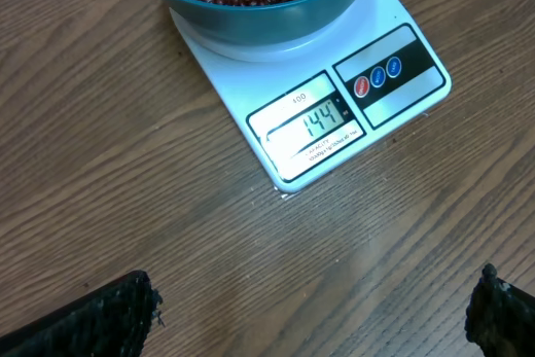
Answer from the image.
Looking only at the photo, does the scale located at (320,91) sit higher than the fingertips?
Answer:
Yes.
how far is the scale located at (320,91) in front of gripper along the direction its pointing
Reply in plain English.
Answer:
Looks like 0.169 m.
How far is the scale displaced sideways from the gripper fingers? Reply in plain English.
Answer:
Close to 0.002 m right.
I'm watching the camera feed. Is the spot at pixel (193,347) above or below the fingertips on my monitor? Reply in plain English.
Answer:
In the picture, the spot at pixel (193,347) is below the fingertips.
